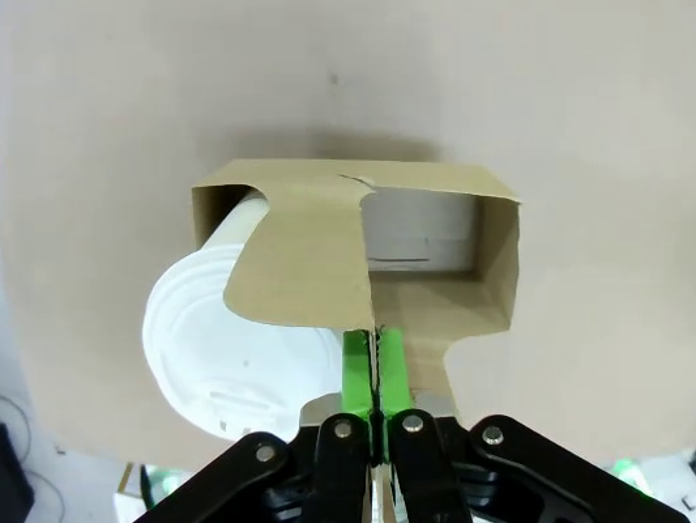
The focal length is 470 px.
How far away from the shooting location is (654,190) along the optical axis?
1.353 ft

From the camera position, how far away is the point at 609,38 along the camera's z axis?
1.174 feet

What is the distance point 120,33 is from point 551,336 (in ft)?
1.65

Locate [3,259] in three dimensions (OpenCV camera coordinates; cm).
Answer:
(-35.4, 0.0, 39.7)

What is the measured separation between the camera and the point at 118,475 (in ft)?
5.27

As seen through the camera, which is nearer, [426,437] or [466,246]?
[426,437]

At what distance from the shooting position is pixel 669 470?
68.8 cm

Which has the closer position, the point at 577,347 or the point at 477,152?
the point at 477,152

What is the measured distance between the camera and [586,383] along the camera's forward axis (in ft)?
1.61

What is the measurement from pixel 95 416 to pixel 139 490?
0.29 meters

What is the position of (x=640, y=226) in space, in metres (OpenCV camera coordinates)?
(0.303, -0.034, 0.426)

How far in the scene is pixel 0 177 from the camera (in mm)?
368

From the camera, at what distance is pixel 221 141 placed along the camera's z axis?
0.38m

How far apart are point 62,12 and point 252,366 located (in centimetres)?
36.2

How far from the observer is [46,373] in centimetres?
44.6

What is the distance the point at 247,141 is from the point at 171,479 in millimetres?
548

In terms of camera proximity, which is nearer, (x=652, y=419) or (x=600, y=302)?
(x=600, y=302)
